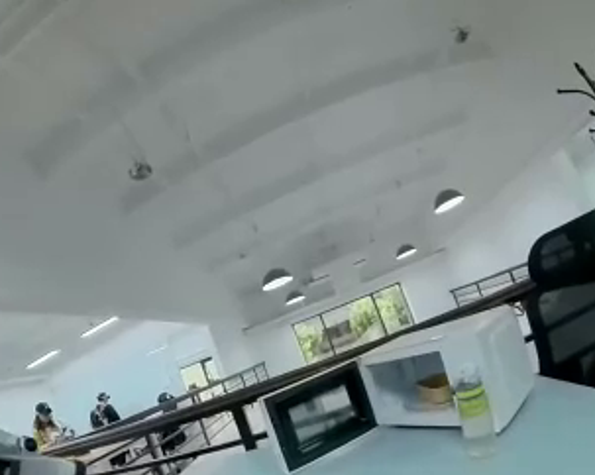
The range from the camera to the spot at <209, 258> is 518.8 centimetres.
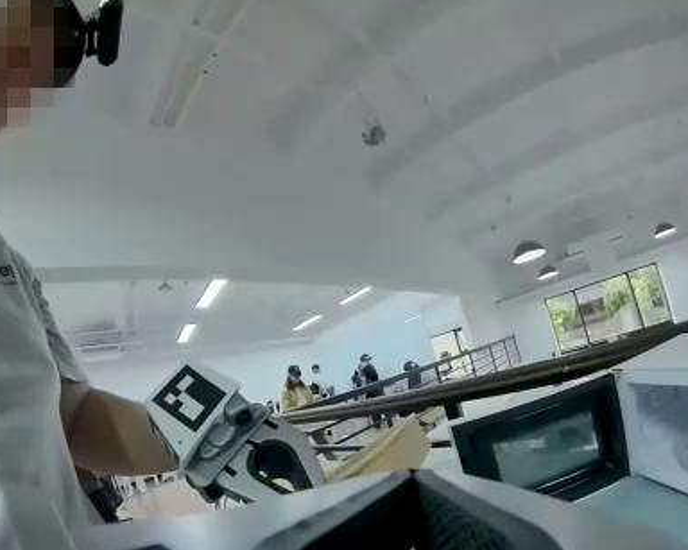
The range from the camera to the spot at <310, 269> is 278.1 centimetres.
